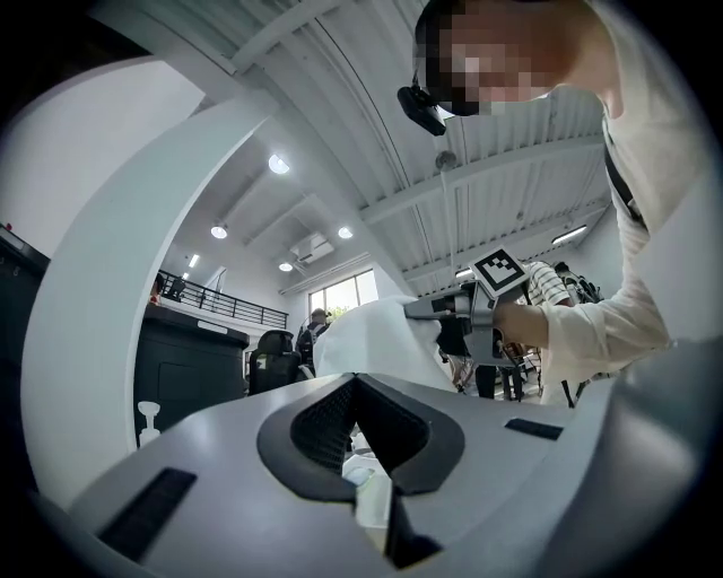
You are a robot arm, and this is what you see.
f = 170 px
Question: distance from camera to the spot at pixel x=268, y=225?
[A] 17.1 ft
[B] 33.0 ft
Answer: A

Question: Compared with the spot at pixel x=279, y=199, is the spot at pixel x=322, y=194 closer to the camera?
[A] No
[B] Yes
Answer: B

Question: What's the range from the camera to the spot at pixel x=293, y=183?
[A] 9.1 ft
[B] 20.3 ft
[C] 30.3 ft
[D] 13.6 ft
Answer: D

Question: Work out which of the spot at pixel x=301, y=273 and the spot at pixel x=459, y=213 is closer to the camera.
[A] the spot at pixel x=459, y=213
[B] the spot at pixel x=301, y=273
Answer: A

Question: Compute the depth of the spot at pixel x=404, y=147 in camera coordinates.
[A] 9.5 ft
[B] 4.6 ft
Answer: B

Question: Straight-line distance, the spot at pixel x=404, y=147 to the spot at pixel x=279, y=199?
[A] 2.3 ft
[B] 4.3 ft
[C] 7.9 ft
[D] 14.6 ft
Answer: D

